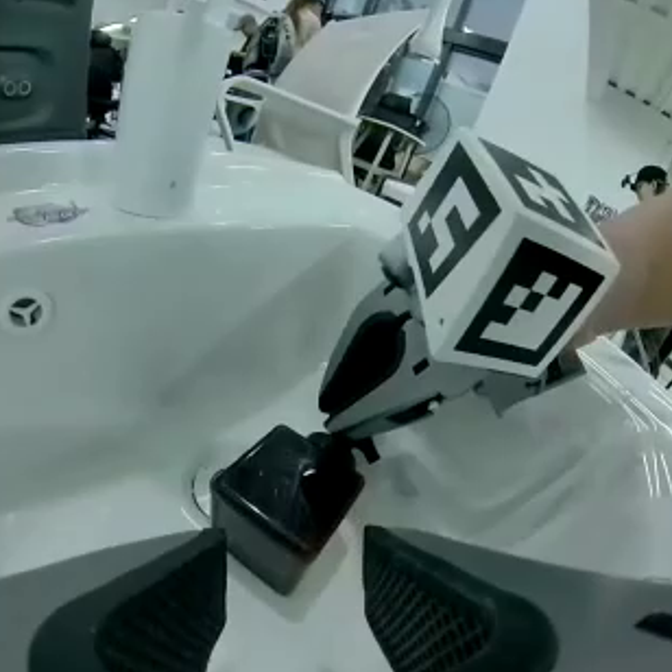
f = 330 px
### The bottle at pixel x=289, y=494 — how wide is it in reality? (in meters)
0.072m

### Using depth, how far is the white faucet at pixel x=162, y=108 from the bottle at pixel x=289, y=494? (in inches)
8.9in

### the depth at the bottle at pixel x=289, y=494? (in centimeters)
18.8cm

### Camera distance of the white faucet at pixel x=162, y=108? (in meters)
0.140m

